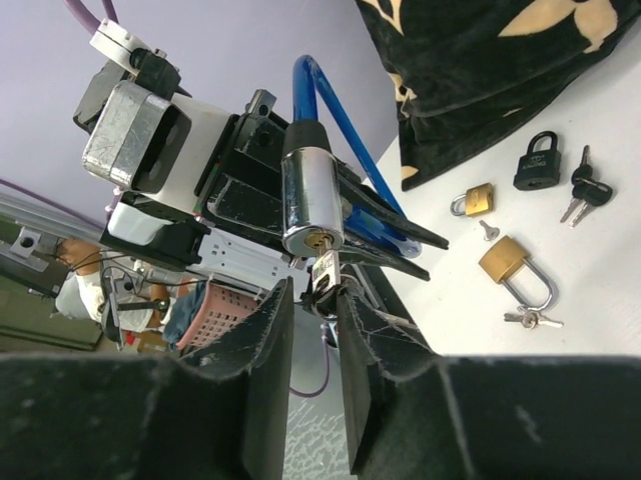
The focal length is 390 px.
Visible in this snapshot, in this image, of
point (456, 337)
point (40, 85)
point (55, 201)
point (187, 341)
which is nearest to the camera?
point (456, 337)

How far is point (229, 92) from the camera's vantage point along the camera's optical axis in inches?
30.94

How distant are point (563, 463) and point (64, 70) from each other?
2.834ft

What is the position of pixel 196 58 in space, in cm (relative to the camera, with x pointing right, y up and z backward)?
(-23.4, 34.7, -73.6)

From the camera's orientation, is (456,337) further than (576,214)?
Yes

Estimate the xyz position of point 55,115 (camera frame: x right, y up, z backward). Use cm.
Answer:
(-49.1, 23.3, -71.7)

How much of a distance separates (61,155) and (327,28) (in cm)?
57.8

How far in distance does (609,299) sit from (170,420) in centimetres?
52.4

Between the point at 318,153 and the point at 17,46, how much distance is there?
0.752 metres

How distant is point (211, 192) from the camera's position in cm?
19.9

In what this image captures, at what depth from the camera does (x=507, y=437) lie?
31mm

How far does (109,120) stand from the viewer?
156 millimetres

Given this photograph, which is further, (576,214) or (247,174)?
(576,214)

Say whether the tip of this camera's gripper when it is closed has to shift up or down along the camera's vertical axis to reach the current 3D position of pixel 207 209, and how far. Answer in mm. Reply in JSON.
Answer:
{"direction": "up", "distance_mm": 33}

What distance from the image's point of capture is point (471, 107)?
604mm

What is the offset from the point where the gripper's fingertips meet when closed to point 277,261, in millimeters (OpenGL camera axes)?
(-68, -16, -494)

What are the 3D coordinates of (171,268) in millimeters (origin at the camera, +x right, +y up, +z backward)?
(-212, -39, -557)

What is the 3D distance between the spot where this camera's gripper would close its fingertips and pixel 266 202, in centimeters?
6.9

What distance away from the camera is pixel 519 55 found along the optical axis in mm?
510

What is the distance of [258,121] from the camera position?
0.631ft

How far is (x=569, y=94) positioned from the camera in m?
0.564

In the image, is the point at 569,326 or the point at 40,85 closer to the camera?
the point at 569,326

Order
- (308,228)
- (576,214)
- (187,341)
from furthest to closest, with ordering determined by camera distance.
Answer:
(187,341) → (576,214) → (308,228)

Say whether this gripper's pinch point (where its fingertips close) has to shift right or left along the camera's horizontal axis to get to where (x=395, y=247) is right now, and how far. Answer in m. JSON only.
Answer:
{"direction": "right", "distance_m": 0.043}

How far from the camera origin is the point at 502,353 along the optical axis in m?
0.508

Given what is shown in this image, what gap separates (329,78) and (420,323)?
53.1 cm

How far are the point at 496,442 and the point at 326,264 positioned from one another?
0.121 metres
